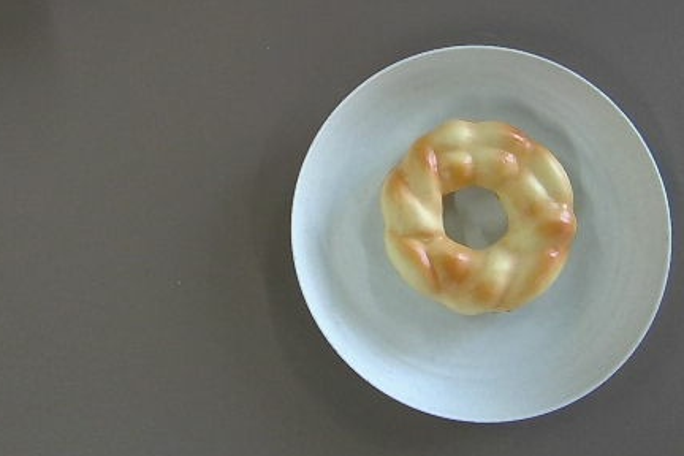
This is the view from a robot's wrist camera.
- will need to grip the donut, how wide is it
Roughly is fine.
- Around 101 mm.
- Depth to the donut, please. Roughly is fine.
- Around 401 mm.
